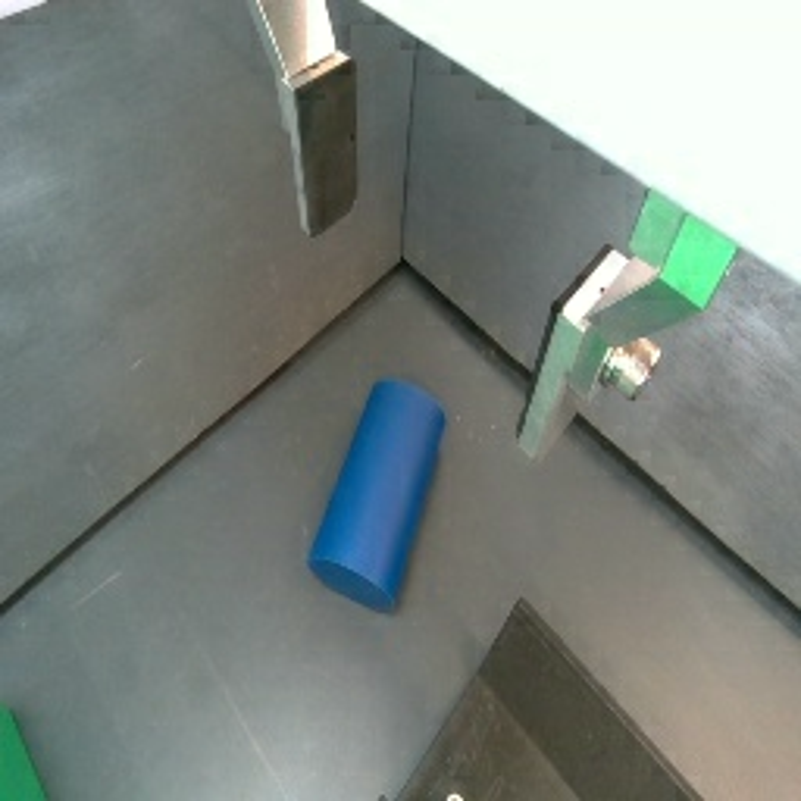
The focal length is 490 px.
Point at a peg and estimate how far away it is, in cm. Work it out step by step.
Location: (383, 492)
Endpoints: (339, 481), (423, 505)
Size in pixels = sqrt((423 - 339)^2 + (505 - 481)^2) = 87 px
Real size: about 5.1 cm
Depth = focal length * real size / size in pixels = 490 * 5.1 / 87 = 28.7 cm
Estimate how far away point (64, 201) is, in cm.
28.4
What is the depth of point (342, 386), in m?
0.36
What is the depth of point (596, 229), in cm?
33.2
